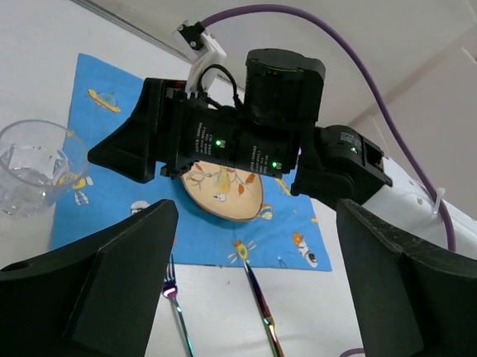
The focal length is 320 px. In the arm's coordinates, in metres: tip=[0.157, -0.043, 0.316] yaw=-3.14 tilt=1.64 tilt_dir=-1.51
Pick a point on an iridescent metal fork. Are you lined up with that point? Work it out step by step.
Iridescent metal fork: at (169, 291)
Going straight down, the gripper lands at: (53, 353)
Gap right in the image ~ 0.107 m
Gap up in the image ~ 0.094 m
Image right, in the arm's axes = (cos(yaw), sin(yaw)) = (cos(-3.14), sin(-3.14)) = (-1.000, -0.002)
Image up, in the arm's axes = (-sin(yaw), cos(yaw)) = (0.002, -1.000)
Move = gap right * image right + gap up * image up = 0.107 * (-1.000, -0.002) + 0.094 * (0.002, -1.000) = (-0.107, -0.094) m
Target = tip + move = (0.157, -0.043) + (-0.107, -0.094) = (0.050, -0.137) m
Distance to move = sqrt((-0.107)**2 + (-0.094)**2) = 0.142 m
Lined up (within 0.02 m)? 0.142 >= 0.02, so no
